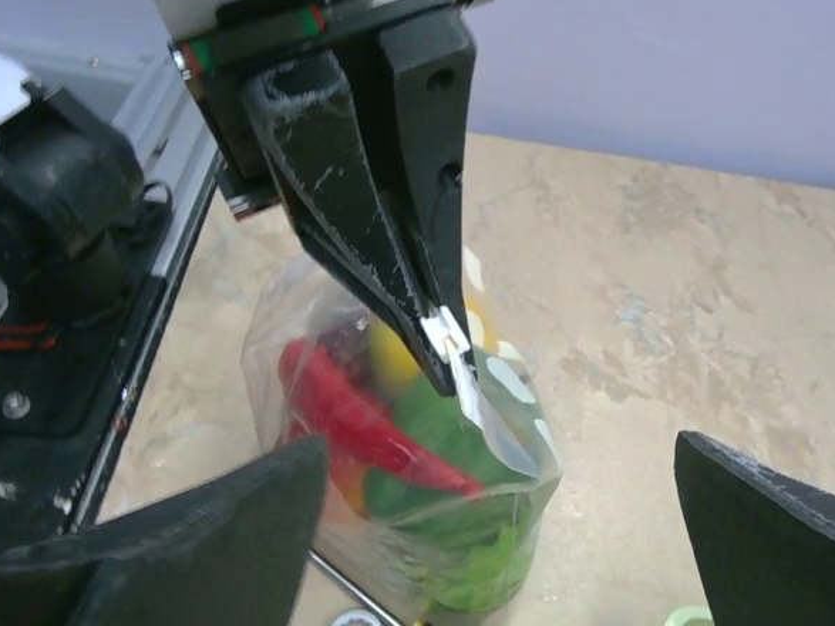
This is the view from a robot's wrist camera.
Quick check: the bag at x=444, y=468 or the red chili at x=339, y=411, which is closer to the claw? Answer in JSON.
=> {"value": "bag"}
